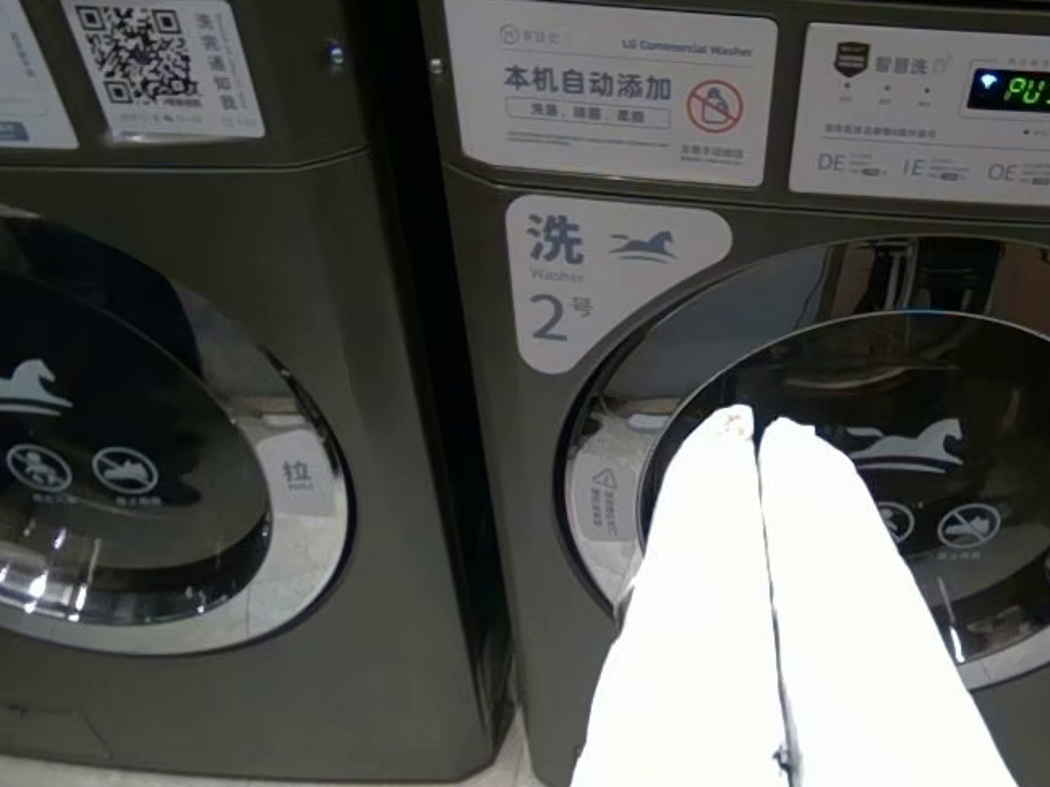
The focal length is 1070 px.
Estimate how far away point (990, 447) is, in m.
0.84
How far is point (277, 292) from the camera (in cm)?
76.6
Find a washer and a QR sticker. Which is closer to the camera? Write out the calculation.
Washer: at (20, 319), depth ≈ 80.4 cm
QR sticker: at (164, 60), depth ≈ 63.5 cm
Comparison: 63.5 < 80.4
Closer: QR sticker
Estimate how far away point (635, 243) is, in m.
0.70
